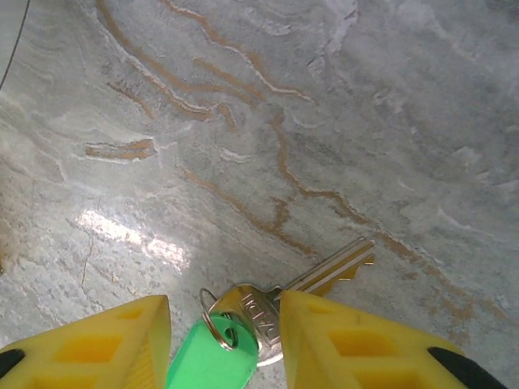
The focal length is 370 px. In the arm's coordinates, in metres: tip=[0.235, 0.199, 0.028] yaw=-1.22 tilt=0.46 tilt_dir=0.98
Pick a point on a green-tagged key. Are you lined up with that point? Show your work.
Green-tagged key: pixel (213, 366)
Where the gripper would land: (237, 291)
Gap right in the image ≈ -0.008 m
Gap up in the image ≈ -0.024 m
Image right, in the arm's axes = (cos(yaw), sin(yaw)) = (cos(-1.22), sin(-1.22)) = (0.344, -0.939)
Image up, in the arm's axes = (-sin(yaw), cos(yaw)) = (0.939, 0.344)
Move = gap right · image right + gap up · image up = -0.008 · (0.344, -0.939) + (-0.024) · (0.939, 0.344) = (-0.025, -0.001) m
Target = tip + move = (0.235, 0.199) + (-0.025, -0.001) = (0.210, 0.198) m
Length of the move = √((-0.025)² + (-0.001)²) = 0.025 m
Lined up (within 0.02 m)? 0.025 ≥ 0.02, so no
